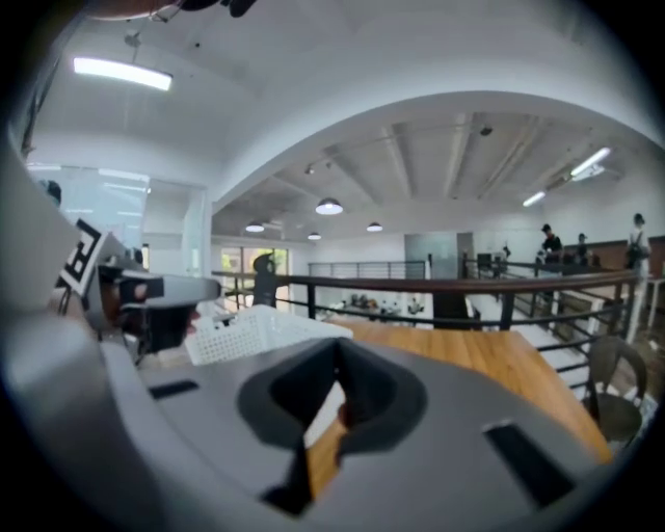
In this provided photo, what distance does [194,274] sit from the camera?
6.589 feet
